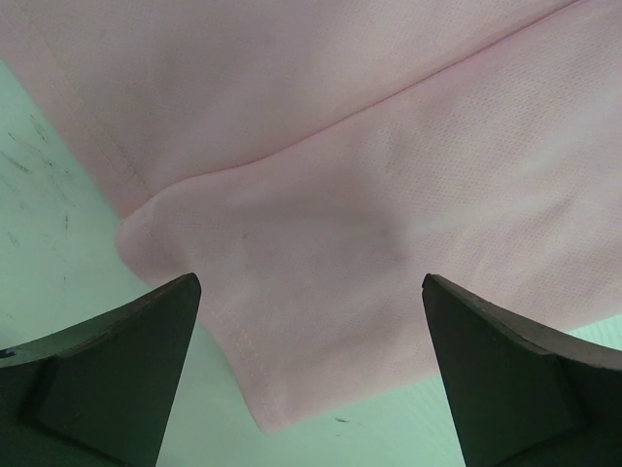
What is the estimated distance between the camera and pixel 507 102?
134 mm

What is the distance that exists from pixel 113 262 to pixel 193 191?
0.056 meters

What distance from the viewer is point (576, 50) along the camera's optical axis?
0.410 ft

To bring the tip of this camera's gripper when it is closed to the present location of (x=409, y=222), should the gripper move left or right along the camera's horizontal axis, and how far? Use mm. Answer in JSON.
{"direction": "right", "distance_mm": 42}

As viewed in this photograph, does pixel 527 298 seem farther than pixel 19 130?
Yes

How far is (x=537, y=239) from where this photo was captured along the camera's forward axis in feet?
0.517

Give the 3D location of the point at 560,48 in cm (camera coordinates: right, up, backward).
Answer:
(8.2, 6.4, -12.5)

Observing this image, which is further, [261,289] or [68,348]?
[261,289]

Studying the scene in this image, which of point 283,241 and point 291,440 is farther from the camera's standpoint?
point 291,440

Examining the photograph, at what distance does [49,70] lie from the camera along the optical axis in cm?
13.8

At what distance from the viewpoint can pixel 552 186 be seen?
0.147 meters

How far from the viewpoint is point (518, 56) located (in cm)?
12.7

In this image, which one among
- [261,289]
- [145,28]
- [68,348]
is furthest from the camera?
[261,289]

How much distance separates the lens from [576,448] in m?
0.066

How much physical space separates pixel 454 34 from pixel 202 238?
124 millimetres

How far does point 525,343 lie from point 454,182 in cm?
8.2

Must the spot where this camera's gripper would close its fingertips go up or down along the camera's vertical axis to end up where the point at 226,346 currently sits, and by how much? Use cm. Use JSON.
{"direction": "down", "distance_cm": 3.7}

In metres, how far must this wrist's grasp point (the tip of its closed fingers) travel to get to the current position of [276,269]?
0.027

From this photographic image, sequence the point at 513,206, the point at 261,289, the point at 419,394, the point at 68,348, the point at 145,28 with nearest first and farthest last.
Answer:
the point at 68,348 → the point at 145,28 → the point at 513,206 → the point at 261,289 → the point at 419,394

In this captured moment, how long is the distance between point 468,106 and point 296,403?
169 millimetres

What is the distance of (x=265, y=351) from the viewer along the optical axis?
0.194 meters

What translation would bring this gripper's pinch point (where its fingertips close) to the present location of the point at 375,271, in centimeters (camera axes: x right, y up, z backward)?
(2.9, 0.3, -2.0)

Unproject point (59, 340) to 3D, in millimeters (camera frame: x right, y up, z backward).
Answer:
(-57, -22, -85)

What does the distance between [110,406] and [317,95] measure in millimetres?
115

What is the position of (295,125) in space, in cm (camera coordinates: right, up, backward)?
(-0.6, 4.3, -14.4)

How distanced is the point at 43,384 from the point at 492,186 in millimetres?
151

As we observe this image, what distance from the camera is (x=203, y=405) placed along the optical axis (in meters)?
0.216
